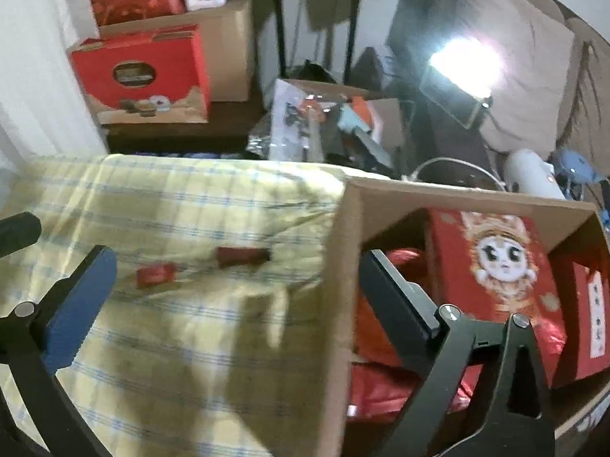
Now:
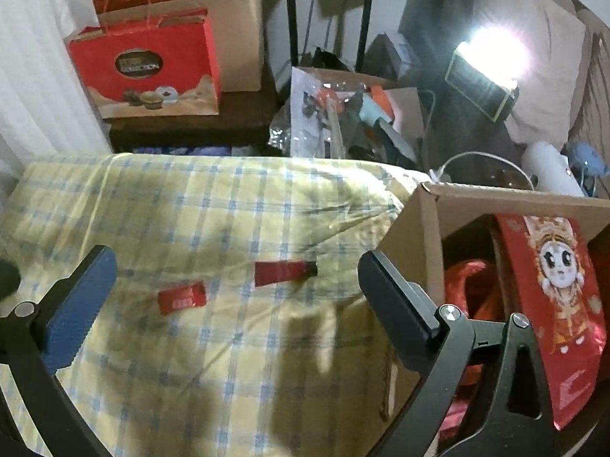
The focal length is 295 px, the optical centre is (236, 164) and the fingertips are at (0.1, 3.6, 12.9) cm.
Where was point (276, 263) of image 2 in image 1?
[238, 249]
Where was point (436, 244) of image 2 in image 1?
[356, 231]
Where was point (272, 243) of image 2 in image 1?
[235, 232]
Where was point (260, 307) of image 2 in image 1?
[220, 286]
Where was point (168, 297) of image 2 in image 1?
[144, 275]
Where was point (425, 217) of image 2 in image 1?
[349, 208]
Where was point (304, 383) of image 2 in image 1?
[255, 355]
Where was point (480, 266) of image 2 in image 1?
[412, 255]
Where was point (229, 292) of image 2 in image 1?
[195, 272]
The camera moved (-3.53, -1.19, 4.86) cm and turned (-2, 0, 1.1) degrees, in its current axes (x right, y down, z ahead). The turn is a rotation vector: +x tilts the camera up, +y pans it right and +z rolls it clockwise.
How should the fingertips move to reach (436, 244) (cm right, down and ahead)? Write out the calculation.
Match in image 1: (356, 231)
Lens distortion: too large to triangulate
Depth by eye ≈ 13.7 cm
Right of the camera ≈ 11.6 cm
Down from the camera ≈ 4.7 cm
Offset = (right, down, depth) - fingertips = (11.6, 4.7, 13.7) - (0.1, 3.6, 12.9) = (11.5, 1.1, 0.8) cm
Between the fingers? no
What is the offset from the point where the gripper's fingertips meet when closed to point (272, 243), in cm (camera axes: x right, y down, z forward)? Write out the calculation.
Match in image 1: (235, 232)
Lens distortion: small
Without the rotation = (235, 232) rotated by (2, 0, -1.1) degrees = (236, 221)
Disparity in x = 236 - 272 = -36 px
Pixels from centre = 236 - 236 = 0 px
Depth = (focal length · move right - pixels from centre · move ahead) / disparity = (295 · (-3.53) - 0 · 4.86) / (-36) = (-1041.35 - 0) / (-36) = -1041.35 / (-36) = 28.9 cm
Right of the camera ≈ 3.6 cm
Down from the camera ≈ 8.0 cm
Offset = (right, down, depth) - fingertips = (3.6, 8.0, 28.9) - (0.1, 3.6, 12.9) = (3.5, 4.4, 16.0) cm
Between the fingers? no
